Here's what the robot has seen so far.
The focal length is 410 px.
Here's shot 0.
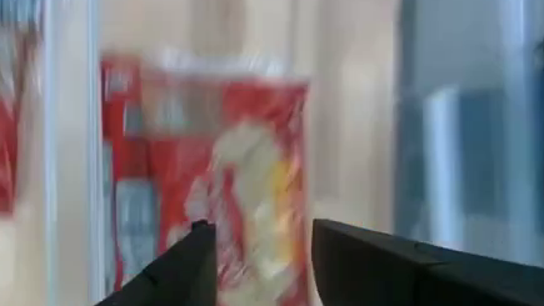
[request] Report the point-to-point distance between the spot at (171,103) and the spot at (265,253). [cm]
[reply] About 12.6 centimeters.
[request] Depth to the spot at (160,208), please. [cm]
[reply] Roughly 25.4 centimeters from the viewpoint.
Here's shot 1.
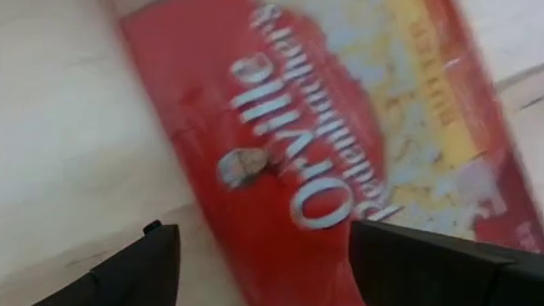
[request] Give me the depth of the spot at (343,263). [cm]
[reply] Roughly 13.7 centimeters.
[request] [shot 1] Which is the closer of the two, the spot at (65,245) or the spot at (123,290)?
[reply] The spot at (123,290) is nearer.
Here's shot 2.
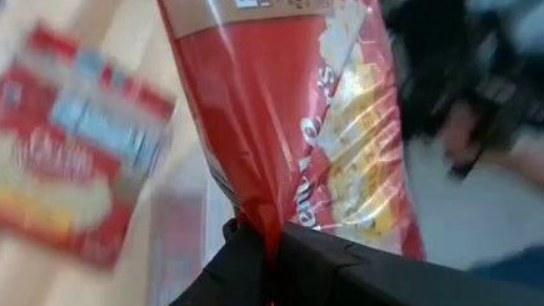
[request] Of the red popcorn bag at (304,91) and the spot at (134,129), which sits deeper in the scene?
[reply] The spot at (134,129) lies farther out.
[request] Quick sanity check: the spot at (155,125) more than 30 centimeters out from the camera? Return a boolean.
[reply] True
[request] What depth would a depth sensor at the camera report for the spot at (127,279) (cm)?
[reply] Its depth is about 34.6 centimeters.
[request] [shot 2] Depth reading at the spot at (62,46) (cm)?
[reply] That's 40.4 centimeters.
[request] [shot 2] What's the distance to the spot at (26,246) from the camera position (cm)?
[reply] Its depth is about 29.8 centimeters.
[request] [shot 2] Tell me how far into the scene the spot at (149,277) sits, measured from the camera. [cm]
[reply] Depth: 36.2 centimeters.
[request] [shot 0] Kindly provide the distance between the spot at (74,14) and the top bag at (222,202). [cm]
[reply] Best guess: 15.3 centimeters.
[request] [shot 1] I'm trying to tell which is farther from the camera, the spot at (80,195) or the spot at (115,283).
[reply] Looks like the spot at (80,195).
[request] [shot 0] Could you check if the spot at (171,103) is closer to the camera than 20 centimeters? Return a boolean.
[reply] False
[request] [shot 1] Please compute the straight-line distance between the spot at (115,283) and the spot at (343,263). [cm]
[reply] roughly 8.8 centimeters
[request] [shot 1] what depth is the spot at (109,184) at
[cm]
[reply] 12.8 centimeters, roughly.
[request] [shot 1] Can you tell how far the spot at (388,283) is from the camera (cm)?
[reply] Depth: 9.0 centimeters.
